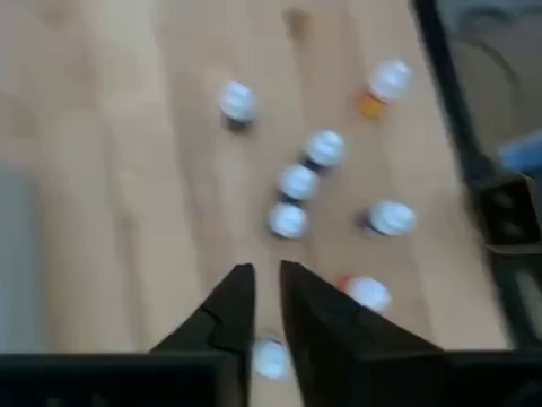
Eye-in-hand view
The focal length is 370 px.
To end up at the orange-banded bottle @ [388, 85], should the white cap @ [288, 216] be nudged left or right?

Right

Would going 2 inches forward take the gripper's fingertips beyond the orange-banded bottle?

Nope

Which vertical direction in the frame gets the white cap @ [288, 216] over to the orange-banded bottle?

Up

